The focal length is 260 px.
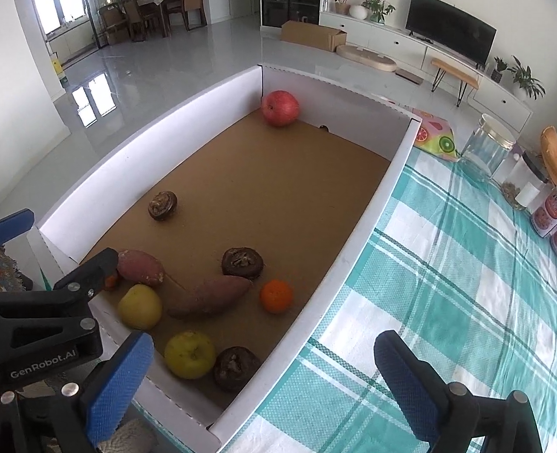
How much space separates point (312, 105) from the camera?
44.0cm

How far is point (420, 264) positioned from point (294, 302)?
0.19m

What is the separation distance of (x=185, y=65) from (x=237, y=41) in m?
0.84

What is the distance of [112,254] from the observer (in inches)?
5.35

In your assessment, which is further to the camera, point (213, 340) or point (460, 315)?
point (460, 315)

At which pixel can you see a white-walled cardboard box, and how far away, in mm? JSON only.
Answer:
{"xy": [360, 236], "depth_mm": 219}

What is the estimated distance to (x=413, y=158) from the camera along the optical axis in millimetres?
449

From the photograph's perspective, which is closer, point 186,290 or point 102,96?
point 186,290

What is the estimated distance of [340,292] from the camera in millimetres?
294

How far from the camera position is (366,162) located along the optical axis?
0.42 m

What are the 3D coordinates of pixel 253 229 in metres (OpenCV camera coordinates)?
(-0.032, 0.004, 0.332)

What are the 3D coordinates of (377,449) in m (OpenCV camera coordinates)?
(0.112, 0.231, 0.189)

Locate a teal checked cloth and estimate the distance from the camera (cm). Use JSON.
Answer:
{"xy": [471, 304], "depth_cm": 28.8}

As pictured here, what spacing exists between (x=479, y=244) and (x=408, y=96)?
76.56 inches

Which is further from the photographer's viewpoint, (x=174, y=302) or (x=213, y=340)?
(x=174, y=302)

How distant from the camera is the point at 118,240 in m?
0.32

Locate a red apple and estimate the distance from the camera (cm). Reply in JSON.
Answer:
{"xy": [279, 108], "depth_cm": 42.2}

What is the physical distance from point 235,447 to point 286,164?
1.266 feet

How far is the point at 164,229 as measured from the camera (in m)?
0.33

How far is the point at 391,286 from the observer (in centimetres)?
30.1
